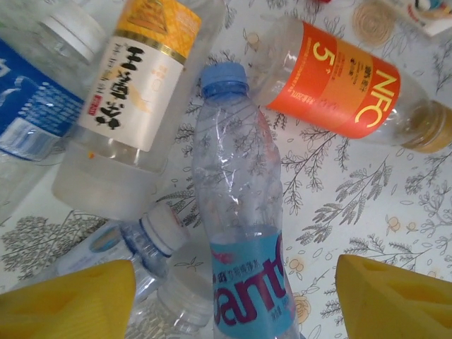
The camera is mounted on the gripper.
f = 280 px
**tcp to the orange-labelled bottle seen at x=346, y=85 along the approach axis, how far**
Estimated 10.3 centimeters.

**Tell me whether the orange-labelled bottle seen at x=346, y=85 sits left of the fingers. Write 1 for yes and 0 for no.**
0

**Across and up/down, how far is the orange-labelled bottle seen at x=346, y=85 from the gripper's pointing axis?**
Move 7.0 centimeters to the right and 4.6 centimeters up.

